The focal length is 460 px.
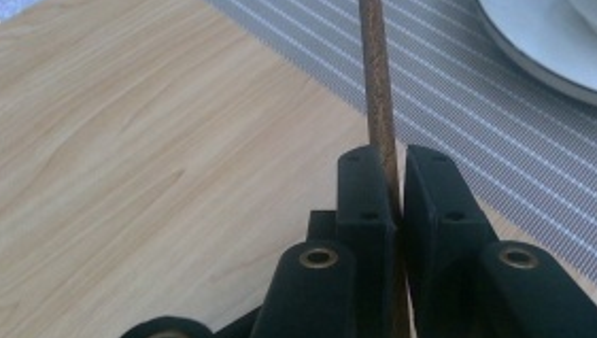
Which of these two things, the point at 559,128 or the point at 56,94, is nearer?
the point at 559,128

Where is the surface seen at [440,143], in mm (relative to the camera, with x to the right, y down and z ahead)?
(73, -13, 229)

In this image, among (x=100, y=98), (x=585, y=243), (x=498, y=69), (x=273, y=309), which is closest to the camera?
(x=273, y=309)

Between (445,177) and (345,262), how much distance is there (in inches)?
1.24

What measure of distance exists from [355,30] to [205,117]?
0.342 ft

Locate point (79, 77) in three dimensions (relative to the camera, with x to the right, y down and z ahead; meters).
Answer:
(-0.130, -0.055, 0.291)

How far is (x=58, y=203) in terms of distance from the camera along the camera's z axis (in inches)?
9.64

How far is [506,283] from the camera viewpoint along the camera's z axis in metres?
0.063

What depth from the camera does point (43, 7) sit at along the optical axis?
333mm

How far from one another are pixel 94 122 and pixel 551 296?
0.857ft

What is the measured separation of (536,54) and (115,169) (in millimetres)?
233

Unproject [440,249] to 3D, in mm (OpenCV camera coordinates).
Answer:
(24, 14, 76)

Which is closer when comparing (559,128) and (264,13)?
(559,128)

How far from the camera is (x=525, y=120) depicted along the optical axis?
229 millimetres

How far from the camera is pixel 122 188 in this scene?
0.244m

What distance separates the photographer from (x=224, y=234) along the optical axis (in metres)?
0.221

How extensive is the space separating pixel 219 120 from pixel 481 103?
0.464ft

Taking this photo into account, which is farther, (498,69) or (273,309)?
(498,69)

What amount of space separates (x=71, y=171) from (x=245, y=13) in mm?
140

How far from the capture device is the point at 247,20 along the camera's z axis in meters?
0.298

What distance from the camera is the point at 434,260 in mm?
76

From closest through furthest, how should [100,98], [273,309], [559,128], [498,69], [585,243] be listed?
[273,309] < [585,243] < [559,128] < [498,69] < [100,98]

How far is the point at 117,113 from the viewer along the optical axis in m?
0.271
